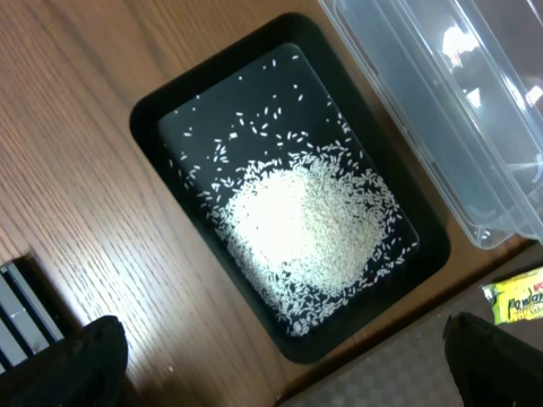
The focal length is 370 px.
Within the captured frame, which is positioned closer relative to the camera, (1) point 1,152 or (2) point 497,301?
(1) point 1,152

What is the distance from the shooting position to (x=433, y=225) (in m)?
0.366

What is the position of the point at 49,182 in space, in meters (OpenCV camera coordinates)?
(-0.198, -0.019, 0.332)

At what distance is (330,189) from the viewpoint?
0.360 meters

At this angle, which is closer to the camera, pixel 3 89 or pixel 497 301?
pixel 3 89

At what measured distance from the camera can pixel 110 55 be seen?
0.337 m

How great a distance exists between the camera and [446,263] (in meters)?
0.368

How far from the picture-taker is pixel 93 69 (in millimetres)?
335

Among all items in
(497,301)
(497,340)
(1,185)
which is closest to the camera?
(497,340)

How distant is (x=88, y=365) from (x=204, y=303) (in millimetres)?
277

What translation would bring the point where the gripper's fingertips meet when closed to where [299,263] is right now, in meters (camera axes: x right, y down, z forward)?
(0.025, 0.025, 0.261)

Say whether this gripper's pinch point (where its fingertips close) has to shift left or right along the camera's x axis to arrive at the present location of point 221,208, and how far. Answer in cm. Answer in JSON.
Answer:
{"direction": "left", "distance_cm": 4.9}

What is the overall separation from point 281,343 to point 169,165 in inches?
7.82

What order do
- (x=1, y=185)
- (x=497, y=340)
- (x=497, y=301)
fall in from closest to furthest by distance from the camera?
1. (x=497, y=340)
2. (x=1, y=185)
3. (x=497, y=301)

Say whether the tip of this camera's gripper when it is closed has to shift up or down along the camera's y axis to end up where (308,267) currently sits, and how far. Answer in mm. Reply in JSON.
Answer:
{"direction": "down", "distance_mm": 28}

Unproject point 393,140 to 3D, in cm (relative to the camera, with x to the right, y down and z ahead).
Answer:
(12.3, -6.4, 36.8)

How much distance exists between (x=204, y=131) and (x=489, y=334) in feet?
1.006

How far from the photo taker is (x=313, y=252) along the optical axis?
1.175 ft

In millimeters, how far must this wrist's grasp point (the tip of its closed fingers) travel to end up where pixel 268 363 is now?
287

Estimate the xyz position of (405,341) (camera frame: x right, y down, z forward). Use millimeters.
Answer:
(137, 141, 368)

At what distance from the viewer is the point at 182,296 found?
34.6cm

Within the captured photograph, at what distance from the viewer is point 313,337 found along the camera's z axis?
1.175ft

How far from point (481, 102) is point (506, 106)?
2.8cm

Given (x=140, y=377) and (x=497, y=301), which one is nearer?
(x=140, y=377)

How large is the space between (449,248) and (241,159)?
0.742ft

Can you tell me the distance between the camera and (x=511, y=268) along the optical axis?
1.243ft

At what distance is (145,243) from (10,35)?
218 millimetres
